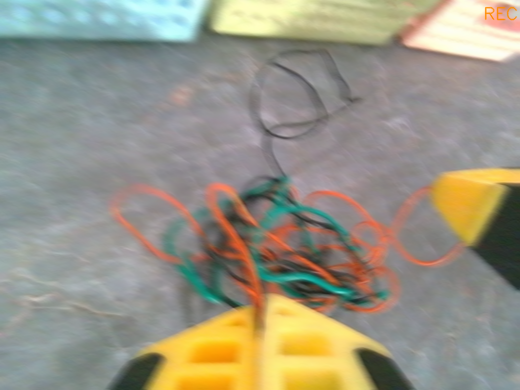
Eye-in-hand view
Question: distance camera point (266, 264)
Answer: Around 18.1 centimetres.

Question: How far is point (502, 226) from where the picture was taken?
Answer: Around 14.9 centimetres.

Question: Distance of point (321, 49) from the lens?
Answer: Around 29.4 centimetres.

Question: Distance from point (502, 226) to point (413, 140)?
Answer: Around 17.5 centimetres.

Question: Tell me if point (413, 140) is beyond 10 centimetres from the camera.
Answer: Yes.

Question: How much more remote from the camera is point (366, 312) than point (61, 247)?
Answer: Around 6.1 centimetres.

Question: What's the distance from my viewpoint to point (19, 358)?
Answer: Around 14.9 centimetres.

